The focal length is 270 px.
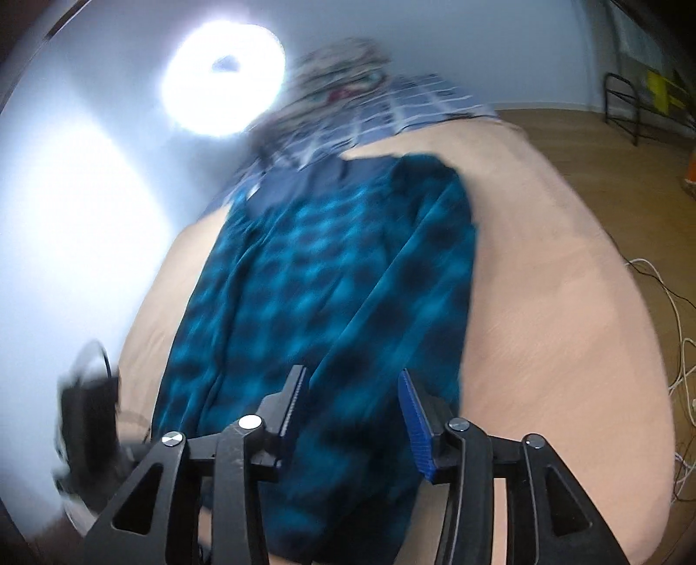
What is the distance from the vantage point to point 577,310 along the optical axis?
0.639 ft

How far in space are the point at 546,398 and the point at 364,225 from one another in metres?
0.30

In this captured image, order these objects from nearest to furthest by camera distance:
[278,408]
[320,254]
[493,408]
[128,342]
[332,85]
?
[278,408] → [493,408] → [320,254] → [128,342] → [332,85]

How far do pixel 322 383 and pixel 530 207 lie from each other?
0.34m

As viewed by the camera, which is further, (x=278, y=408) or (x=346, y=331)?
(x=346, y=331)

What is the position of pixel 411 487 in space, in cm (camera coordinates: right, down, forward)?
(4.8, 14.5, 16.5)

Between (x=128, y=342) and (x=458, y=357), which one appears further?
(x=128, y=342)

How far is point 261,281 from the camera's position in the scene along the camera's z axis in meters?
0.38

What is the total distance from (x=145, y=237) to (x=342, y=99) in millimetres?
924

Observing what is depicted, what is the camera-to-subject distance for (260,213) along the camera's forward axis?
0.50 metres

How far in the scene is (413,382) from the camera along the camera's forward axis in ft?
0.33

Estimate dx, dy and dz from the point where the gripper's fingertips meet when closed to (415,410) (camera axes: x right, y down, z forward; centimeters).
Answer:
(2.2, 0.3, -4.2)

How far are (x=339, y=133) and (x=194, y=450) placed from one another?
0.88 m

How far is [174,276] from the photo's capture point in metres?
0.58

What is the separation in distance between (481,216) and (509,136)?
273 mm

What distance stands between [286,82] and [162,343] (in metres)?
1.07

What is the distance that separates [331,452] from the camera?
0.19 m

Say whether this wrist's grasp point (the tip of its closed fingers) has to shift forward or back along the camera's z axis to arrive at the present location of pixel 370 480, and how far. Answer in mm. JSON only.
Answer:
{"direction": "forward", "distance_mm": 43}

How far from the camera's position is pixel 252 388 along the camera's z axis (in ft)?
0.90

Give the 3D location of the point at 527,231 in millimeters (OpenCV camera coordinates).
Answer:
(219, -84, 269)

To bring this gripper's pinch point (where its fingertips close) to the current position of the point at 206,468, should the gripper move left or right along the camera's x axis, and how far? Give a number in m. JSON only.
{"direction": "left", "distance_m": 0.046}

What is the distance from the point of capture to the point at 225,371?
0.30 meters

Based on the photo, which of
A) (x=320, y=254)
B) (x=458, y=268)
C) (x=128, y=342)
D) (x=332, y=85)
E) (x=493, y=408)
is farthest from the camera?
(x=332, y=85)

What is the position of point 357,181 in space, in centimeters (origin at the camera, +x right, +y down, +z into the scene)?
(1.4, -21.1, 44.5)

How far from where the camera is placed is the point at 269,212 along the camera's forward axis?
492 millimetres

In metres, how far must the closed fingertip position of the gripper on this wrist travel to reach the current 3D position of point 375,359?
0.10

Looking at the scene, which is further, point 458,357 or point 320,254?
point 320,254
